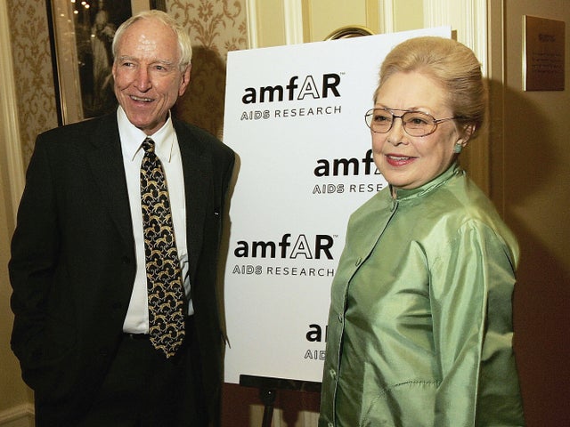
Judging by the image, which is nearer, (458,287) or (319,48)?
(458,287)

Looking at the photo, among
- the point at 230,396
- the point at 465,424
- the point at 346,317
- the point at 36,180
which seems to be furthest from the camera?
the point at 230,396

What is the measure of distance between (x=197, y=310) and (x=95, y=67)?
1.53m

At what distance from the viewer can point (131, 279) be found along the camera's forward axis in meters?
1.74

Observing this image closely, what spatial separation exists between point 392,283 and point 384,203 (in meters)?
0.25

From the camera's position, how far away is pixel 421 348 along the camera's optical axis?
1.17 metres

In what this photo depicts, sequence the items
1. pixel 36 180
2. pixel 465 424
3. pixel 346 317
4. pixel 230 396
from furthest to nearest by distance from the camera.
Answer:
pixel 230 396
pixel 36 180
pixel 346 317
pixel 465 424

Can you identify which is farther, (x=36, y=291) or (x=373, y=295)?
(x=36, y=291)

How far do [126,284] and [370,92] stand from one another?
35.2 inches

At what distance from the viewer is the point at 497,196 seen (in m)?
1.94

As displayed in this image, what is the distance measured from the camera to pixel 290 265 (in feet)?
6.01

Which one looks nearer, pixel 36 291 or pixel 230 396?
pixel 36 291

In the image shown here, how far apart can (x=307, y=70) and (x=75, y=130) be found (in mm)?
726

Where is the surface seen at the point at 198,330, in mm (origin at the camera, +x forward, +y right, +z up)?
(1848, -267, -360)

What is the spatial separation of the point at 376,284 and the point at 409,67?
441mm

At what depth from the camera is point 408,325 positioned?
1.17 metres

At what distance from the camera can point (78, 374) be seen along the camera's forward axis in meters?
1.76

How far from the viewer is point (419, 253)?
3.81 feet

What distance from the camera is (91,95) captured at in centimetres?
287

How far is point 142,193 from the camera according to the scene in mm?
1768

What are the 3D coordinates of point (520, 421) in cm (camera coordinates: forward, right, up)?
(114, 44, -39)

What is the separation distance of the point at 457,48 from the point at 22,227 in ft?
4.24

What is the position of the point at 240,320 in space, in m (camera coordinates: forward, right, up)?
(1.92, -0.14, -0.34)
